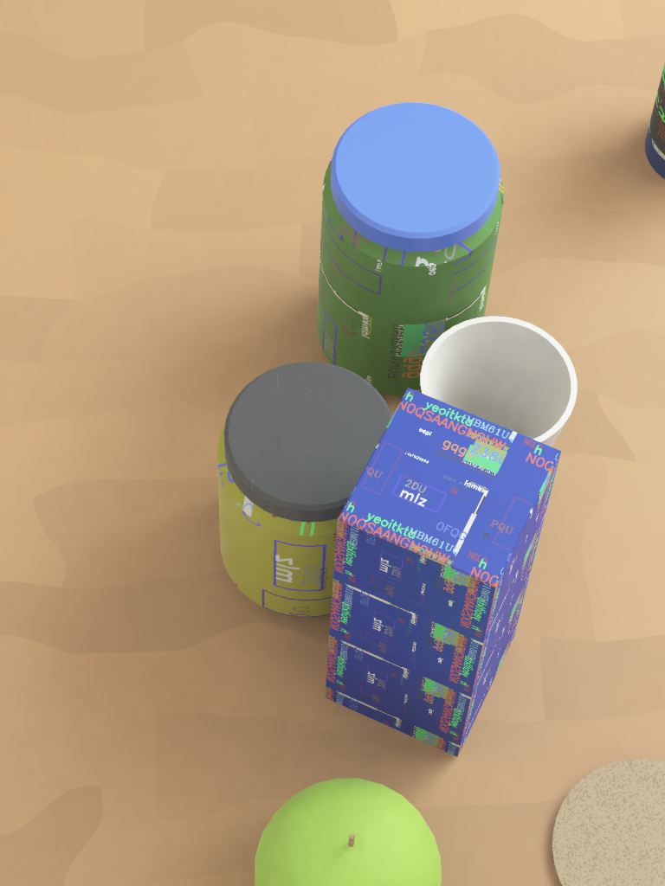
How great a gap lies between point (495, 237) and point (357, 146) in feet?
0.267

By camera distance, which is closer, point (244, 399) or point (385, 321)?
point (244, 399)

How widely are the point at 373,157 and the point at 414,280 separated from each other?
62 mm

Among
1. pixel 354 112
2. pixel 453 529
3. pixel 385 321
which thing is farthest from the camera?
pixel 354 112

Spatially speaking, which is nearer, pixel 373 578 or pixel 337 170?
pixel 373 578

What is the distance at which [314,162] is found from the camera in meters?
1.192

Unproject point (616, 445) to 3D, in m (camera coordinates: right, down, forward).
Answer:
(0.148, 0.001, 1.107)

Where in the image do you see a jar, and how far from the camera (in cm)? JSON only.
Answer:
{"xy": [404, 239], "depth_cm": 99.4}

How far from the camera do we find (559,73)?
122.9 centimetres

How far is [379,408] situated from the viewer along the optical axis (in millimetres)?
981

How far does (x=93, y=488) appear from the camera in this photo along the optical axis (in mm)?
1085

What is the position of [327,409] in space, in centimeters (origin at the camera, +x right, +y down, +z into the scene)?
(-0.2, -1.5, 97.9)

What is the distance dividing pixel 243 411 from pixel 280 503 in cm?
5.0

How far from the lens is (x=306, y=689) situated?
103.4 centimetres

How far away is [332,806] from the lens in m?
0.928

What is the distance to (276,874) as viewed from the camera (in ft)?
3.025

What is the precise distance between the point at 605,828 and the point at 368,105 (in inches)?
17.51

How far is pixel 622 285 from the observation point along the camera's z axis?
1157 millimetres
